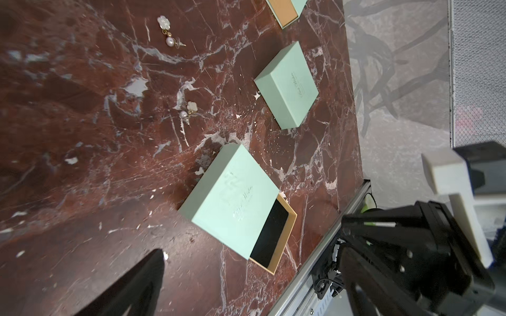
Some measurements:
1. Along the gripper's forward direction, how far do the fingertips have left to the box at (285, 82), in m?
0.22 meters.
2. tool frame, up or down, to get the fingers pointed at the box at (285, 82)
Up.
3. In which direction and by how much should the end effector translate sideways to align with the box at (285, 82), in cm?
5 centimeters right.
